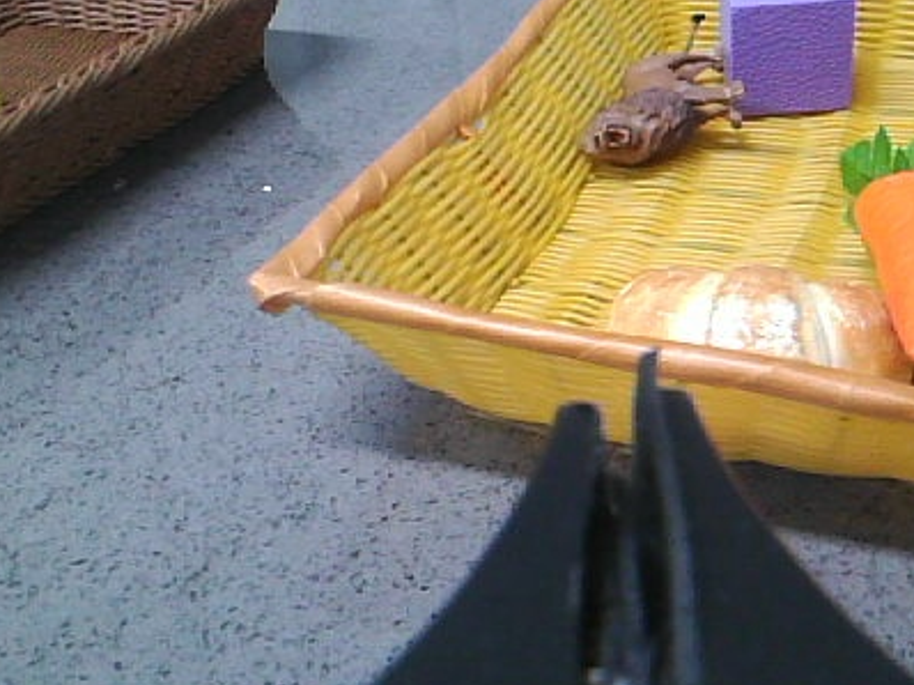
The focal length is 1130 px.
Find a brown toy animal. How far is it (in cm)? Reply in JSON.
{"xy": [667, 104], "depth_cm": 52.3}
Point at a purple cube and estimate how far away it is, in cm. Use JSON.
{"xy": [788, 8], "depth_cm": 53.6}
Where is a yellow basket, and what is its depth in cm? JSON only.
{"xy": [478, 254], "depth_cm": 44.2}
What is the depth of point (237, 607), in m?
0.32
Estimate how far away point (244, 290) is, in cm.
46.6
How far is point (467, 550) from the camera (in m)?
0.34
